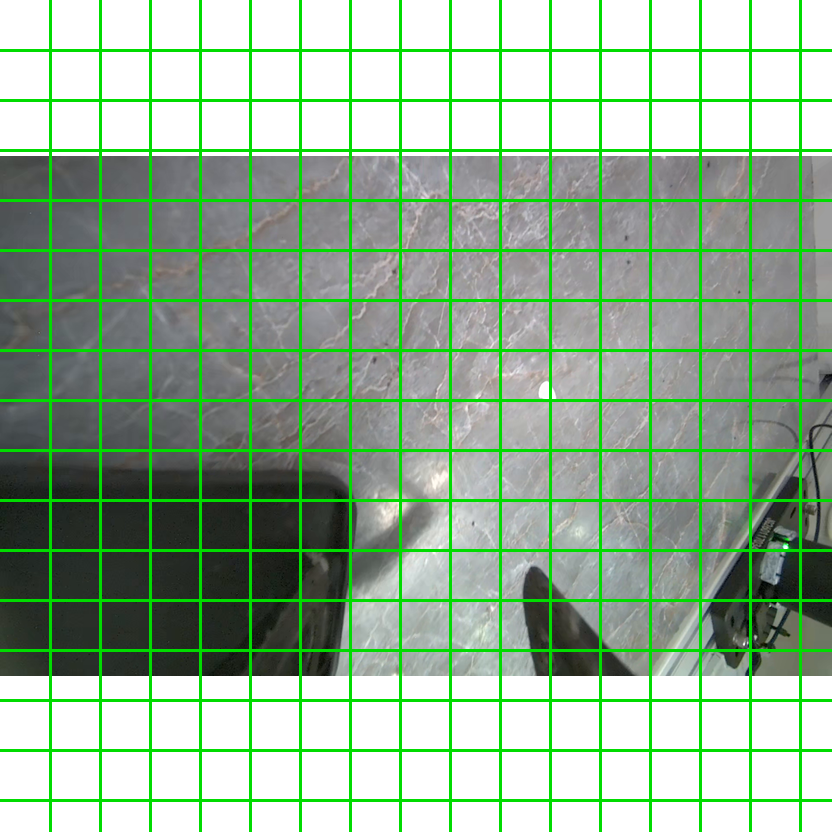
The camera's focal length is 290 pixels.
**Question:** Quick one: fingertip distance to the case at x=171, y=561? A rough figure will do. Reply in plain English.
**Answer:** Looks like 7 cm.

